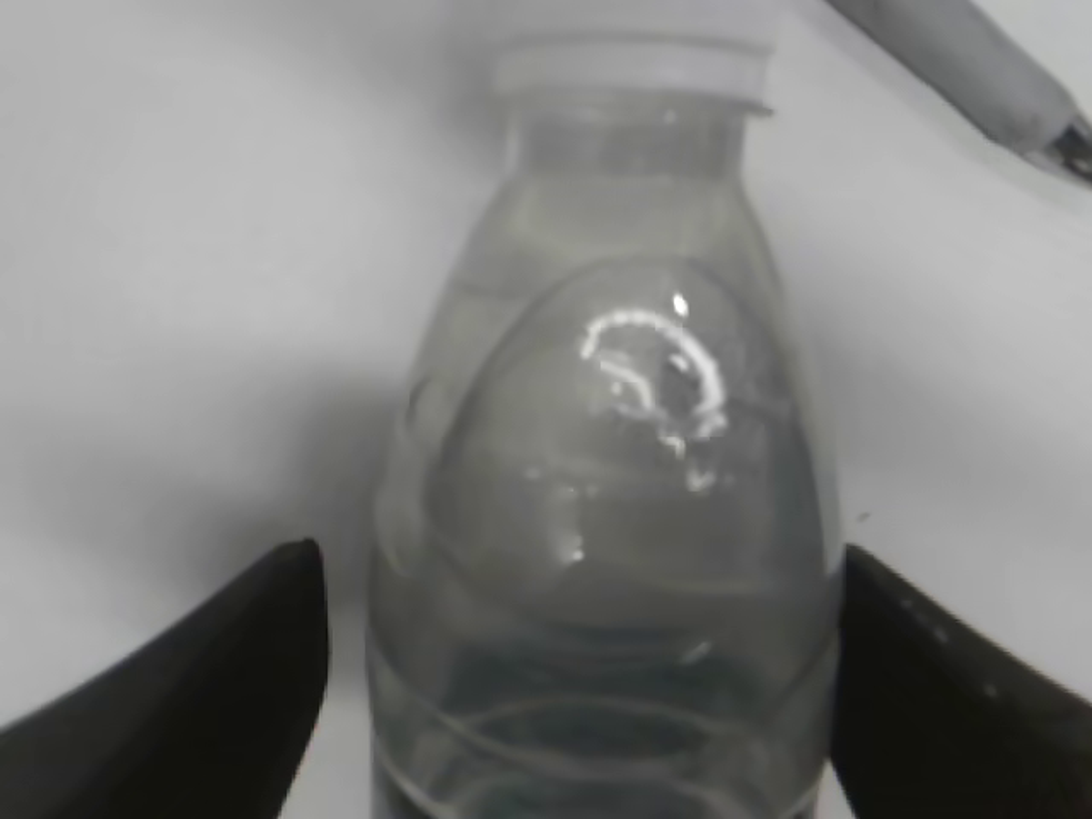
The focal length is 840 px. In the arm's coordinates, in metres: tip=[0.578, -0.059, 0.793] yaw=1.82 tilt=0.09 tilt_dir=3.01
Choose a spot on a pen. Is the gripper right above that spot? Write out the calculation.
Pen: pixel (946, 41)
Spot straight below the gripper: (559, 534)
Offset right in the picture ≈ 0.055 m
Offset up in the picture ≈ 0.079 m
Picture right, in the arm's axes = (cos(yaw), sin(yaw)) = (cos(1.82), sin(1.82)) = (-0.247, 0.969)
Picture up, in the arm's axes = (-sin(yaw), cos(yaw)) = (-0.969, -0.247)
Move = offset right · picture right + offset up · picture up = 0.055 · (-0.247, 0.969) + 0.079 · (-0.969, -0.247) = (-0.090, 0.034) m
Goal = tip + move = (0.578, -0.059) + (-0.090, 0.034) = (0.488, -0.025) m
Distance to move = √((-0.090)² + 0.034²) = 0.096 m
Lined up (within 0.02 m)? 0.096 ≥ 0.02, so no
